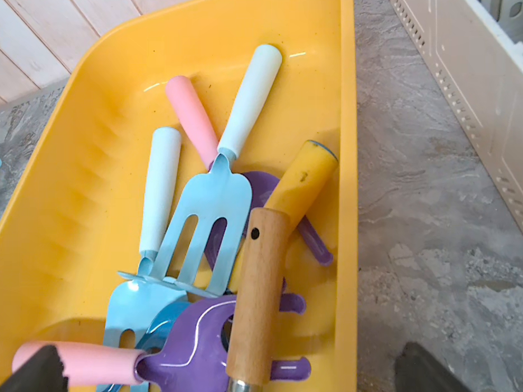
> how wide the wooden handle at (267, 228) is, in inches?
Approximately 0.9 in.
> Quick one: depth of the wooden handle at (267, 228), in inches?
Approximately 8.1 in.
